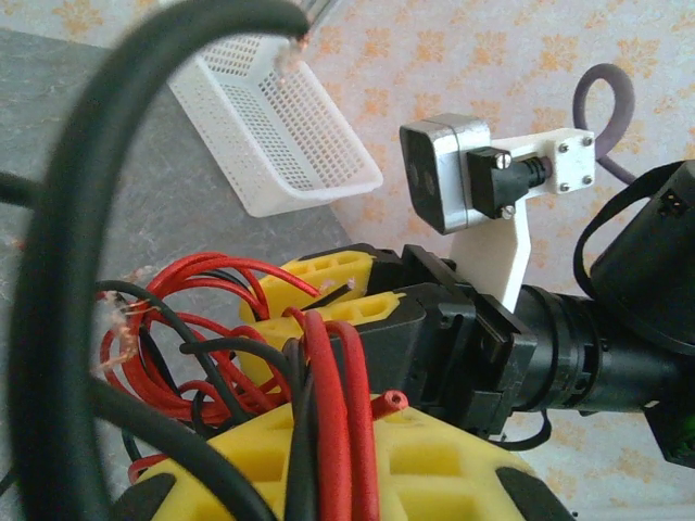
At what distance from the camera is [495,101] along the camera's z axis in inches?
25.04

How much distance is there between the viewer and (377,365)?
14.8cm

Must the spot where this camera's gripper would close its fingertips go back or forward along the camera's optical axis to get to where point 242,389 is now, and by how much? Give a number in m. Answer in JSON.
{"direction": "forward", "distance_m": 0.061}

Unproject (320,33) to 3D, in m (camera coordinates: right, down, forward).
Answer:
(-0.038, -0.410, 0.761)

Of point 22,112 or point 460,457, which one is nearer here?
point 460,457

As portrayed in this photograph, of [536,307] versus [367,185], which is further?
[367,185]

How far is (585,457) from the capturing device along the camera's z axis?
0.67 m

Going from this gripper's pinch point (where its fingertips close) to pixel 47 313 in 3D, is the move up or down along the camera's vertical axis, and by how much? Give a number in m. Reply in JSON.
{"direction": "up", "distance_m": 0.030}

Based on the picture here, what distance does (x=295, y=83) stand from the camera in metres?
0.76

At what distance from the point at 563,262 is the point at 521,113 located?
228 millimetres

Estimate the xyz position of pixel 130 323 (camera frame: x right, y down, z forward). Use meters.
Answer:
(-0.080, 0.024, 0.160)

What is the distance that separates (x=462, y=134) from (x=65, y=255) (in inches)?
5.52

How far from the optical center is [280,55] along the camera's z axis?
0.76 meters

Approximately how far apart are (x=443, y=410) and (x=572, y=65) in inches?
23.27

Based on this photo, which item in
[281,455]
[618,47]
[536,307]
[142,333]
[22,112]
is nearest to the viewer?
[281,455]

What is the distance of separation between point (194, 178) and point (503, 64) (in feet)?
1.54

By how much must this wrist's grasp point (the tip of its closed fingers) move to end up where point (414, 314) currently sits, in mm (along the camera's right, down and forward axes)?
(24, -16, 56)

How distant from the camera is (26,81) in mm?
474

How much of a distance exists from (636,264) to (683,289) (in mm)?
18

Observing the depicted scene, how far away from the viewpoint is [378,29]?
0.70 metres

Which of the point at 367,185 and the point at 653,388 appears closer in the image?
the point at 653,388

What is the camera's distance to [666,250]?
16.2 centimetres

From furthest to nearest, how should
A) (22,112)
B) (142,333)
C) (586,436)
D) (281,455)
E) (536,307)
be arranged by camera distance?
(586,436), (22,112), (536,307), (142,333), (281,455)

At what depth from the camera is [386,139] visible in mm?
743

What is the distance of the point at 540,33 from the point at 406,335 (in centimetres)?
61.1

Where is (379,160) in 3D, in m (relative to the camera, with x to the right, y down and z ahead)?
(0.066, -0.180, 0.759)

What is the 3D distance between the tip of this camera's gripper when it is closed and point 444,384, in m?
0.08
